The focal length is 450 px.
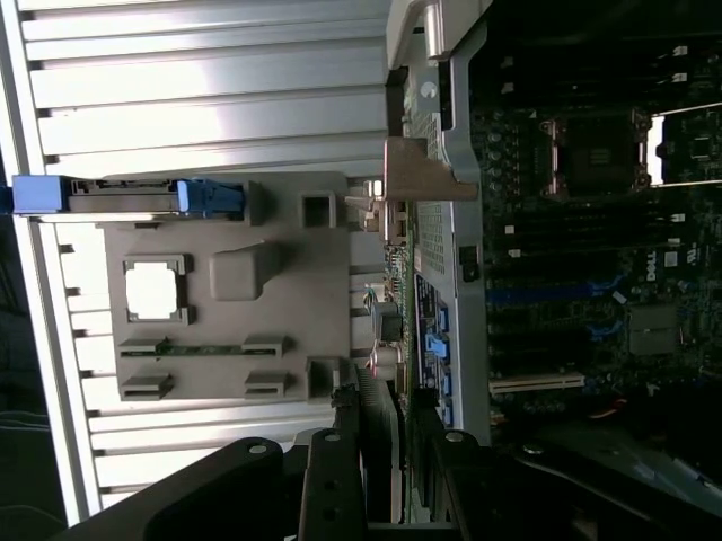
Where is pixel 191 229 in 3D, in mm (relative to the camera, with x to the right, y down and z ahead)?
(-151, -42, 397)

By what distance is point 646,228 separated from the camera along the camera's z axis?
38.8cm

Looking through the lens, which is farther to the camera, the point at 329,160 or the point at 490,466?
the point at 329,160

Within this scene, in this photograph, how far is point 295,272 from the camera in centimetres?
40.4

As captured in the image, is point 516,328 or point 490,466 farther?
point 516,328

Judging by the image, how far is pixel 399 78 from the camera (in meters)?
0.353

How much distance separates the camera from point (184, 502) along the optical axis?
0.080 meters

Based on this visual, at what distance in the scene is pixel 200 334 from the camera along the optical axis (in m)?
0.408

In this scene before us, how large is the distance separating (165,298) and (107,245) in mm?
73

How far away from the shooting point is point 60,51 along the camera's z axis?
1.248ft

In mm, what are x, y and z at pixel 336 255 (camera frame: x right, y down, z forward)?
(-21, -19, 403)

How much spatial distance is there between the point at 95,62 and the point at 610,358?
0.532m

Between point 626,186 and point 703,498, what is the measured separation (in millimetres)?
244

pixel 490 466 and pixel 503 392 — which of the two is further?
pixel 503 392

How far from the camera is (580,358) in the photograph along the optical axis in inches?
15.94

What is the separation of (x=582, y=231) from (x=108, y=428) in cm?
47.9

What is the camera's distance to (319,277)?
406 mm

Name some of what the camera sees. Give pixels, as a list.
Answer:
- gpu [395, 293]
